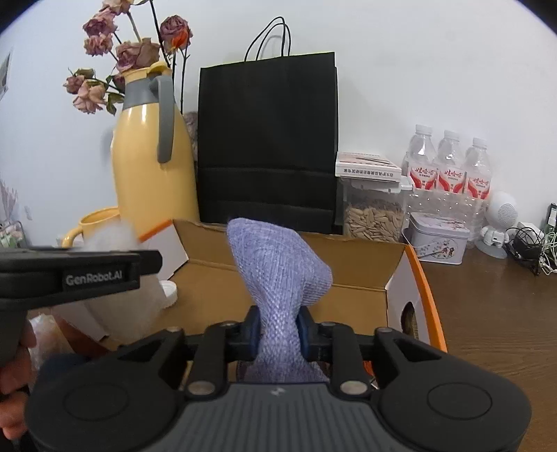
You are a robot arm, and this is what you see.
- nearer the camera? the purple woven pouch at (279, 257) or the tin at (439, 240)
= purple woven pouch
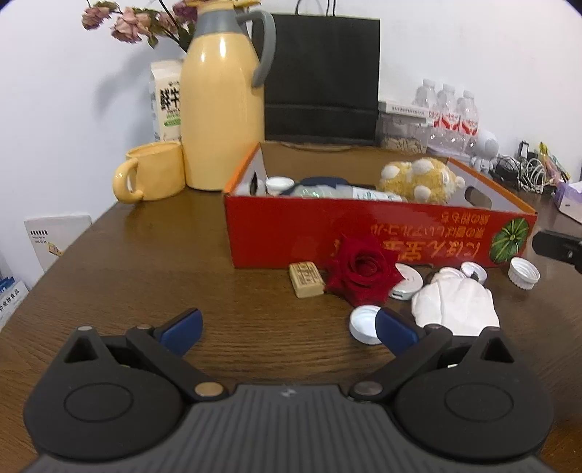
- nearer the camera? point (106, 320) or the yellow mug at (155, 171)
= point (106, 320)
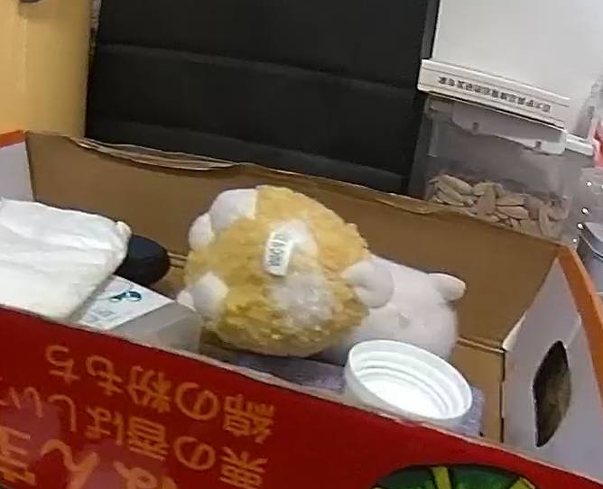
- nearer the camera? the red cardboard box at (127, 413) or the yellow plush toy at (290, 278)
= red cardboard box
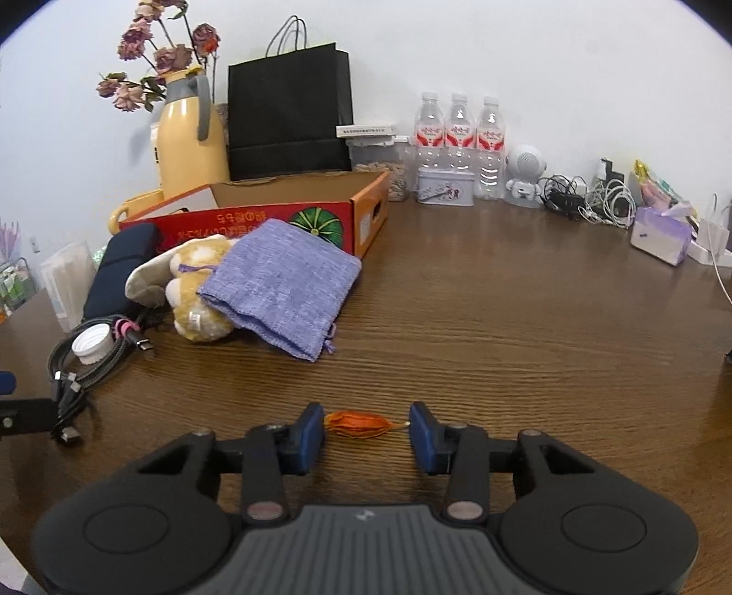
- nearer the camera? the small orange tassel at (359, 424) or the wooden table at (503, 321)
= small orange tassel
